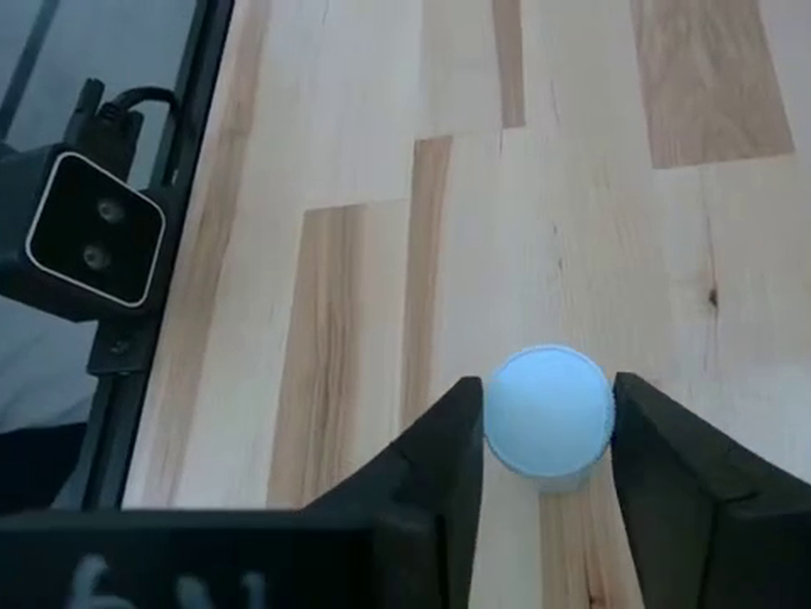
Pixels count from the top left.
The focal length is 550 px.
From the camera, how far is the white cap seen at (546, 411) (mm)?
Roughly 105 mm.

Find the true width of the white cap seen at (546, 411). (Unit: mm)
I'd put it at 25 mm.

